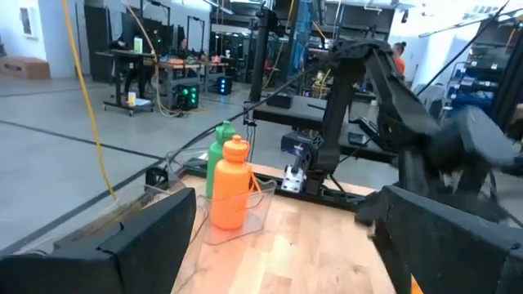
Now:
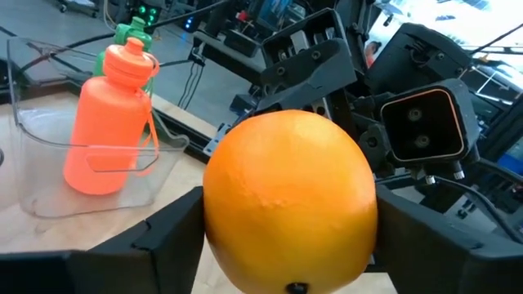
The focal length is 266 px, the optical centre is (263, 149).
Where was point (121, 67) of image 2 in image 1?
[234, 152]
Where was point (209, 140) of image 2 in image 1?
[282, 179]
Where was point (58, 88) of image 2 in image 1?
[182, 174]
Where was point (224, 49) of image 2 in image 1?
[268, 109]
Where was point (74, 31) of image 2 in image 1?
[143, 127]
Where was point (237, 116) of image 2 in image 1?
[291, 154]
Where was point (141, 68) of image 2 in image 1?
[243, 149]
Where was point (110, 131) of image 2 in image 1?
[235, 188]
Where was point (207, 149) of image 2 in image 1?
[283, 186]
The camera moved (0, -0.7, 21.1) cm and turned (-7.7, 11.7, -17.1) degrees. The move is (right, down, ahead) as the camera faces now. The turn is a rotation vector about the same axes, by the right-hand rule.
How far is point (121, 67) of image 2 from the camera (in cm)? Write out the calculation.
Same point in image 1: (234, 152)
Lens distortion: small
With the camera's turn undone = (234, 152) rotated by (7.7, -11.7, 17.1) degrees = (183, 98)
Shift in x = 183 - 121 = 62 px
Pixels from centre = 183 - 263 = -80 px
Depth = (focal length × move right - pixels from centre × move ahead) / shift = (266 × 0 - (-80) × 21.1) / 62 = (0 - (-1688)) / 62 = 1688 / 62 = 27.2 cm
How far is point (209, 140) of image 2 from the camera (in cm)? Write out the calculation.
Same point in image 1: (282, 179)
Lens distortion: small
With the camera's turn undone = (282, 179) rotated by (7.7, -11.7, 17.1) degrees = (224, 140)
Shift in x = 224 - 209 = 15 px
Pixels from centre = 224 - 263 = -39 px
Depth = (focal length × move right - pixels from centre × move ahead) / shift = (266 × 0 - (-39) × 21.1) / 15 = (0 - (-822.9)) / 15 = 822.9 / 15 = 54.9 cm
